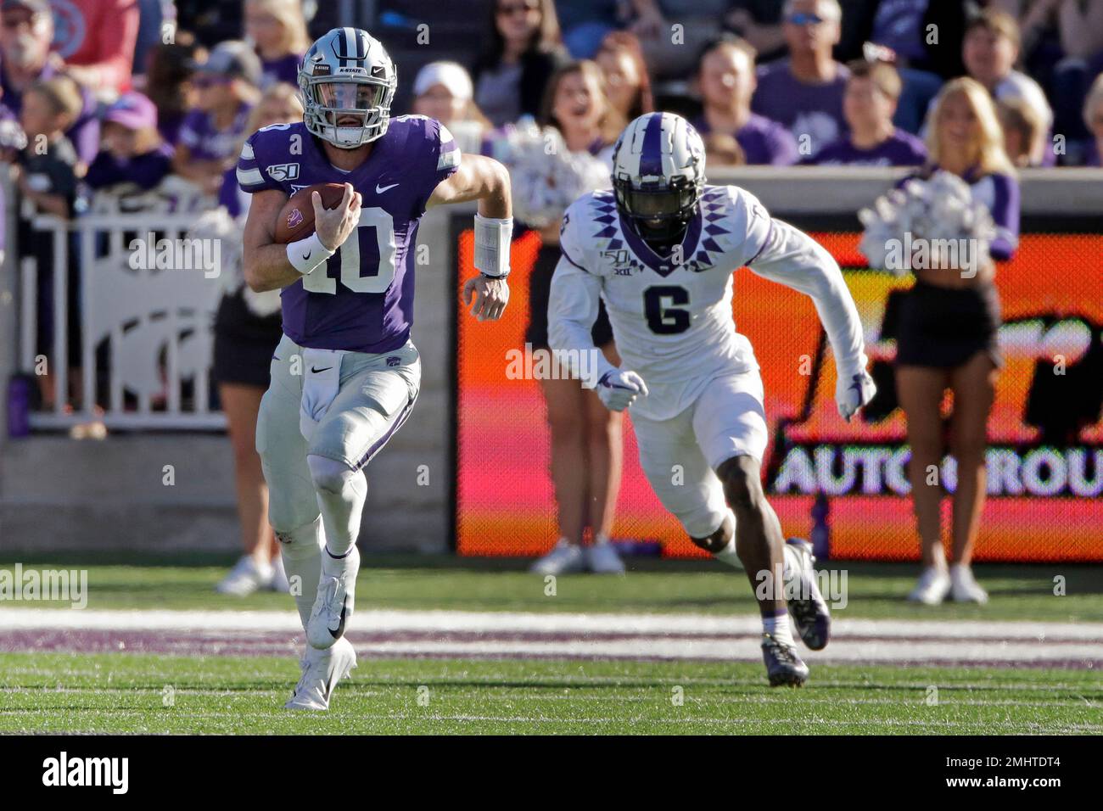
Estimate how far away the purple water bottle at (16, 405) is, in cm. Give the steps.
Opposite edges: (19, 373), (17, 437)
Physical size ≈ 37.2 cm
Size in the image = √((19 − 17)² + (437 − 373)²) = 64 px
Focal length ≈ 2080 px
Distance from the camera = focal length × physical size ÷ size in the image = 2080 × 37.2 ÷ 64 = 1209.0 cm
